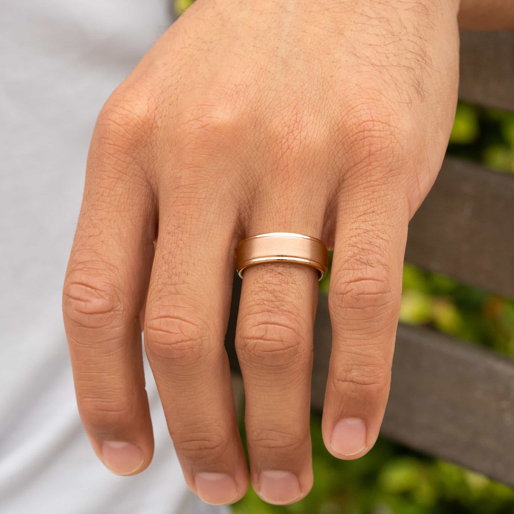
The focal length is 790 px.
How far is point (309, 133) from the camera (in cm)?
20.2
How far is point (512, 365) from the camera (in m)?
0.29
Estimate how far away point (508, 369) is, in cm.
28.9
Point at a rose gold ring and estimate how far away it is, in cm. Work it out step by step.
Location: (282, 251)
Opposite edges: (235, 250), (328, 253)
Size in the image = √((328 − 235)² + (253 − 250)²) = 93 px
Real size ≈ 2.3 cm
Depth = focal length × real size / size in the image = 790 × 2.3 / 93 = 19.5 cm
